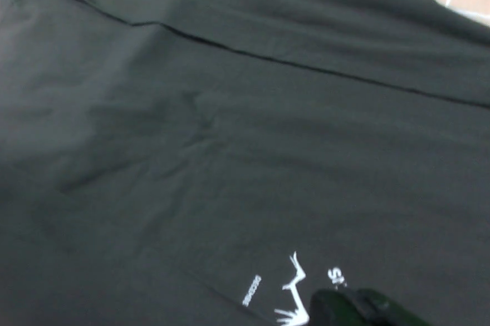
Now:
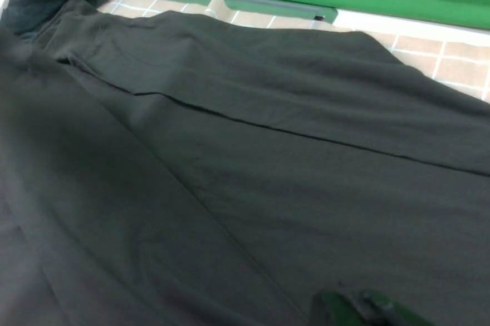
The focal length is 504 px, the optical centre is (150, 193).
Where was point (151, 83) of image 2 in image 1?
[149, 12]
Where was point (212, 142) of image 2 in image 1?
[213, 75]
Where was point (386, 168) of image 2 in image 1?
[393, 102]
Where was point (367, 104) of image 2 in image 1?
[377, 34]
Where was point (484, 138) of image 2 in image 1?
out of view
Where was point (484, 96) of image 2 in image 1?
out of view
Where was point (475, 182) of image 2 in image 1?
[485, 116]
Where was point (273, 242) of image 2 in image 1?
[275, 179]
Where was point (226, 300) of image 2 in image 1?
[226, 237]
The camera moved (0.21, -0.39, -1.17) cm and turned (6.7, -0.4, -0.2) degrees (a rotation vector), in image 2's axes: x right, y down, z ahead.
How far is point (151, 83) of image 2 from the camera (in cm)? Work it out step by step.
Match in image 1: (149, 12)
Lens distortion: small
With the camera's turn undone = (149, 12) rotated by (-6.7, 0.4, 0.2) degrees = (153, 76)
Parallax in y = 76 - 83 = -7 px, too small to triangulate
Estimated depth ~ 57.5 cm
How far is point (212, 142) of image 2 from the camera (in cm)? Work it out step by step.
Match in image 1: (213, 75)
Lens distortion: small
With the camera's turn undone = (213, 75) rotated by (-6.7, 0.4, 0.2) degrees = (216, 136)
Parallax in y = 136 - 142 = -6 px, too small to triangulate
Estimated depth ~ 51.5 cm
